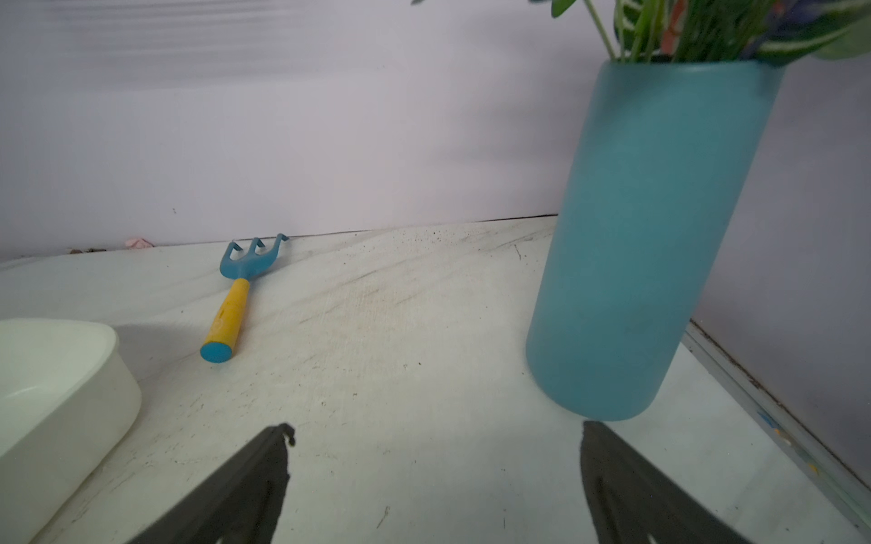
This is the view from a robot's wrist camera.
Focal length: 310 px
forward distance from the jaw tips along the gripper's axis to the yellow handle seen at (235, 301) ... 21.0 centimetres
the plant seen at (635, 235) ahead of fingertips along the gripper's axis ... 8.5 centimetres
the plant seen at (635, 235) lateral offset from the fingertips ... right by 10.4 centimetres
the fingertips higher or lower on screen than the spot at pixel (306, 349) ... lower
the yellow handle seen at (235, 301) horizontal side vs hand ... left
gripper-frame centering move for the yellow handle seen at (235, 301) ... left by 20.9 centimetres, down by 8.8 centimetres
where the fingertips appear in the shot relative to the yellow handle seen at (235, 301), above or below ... below
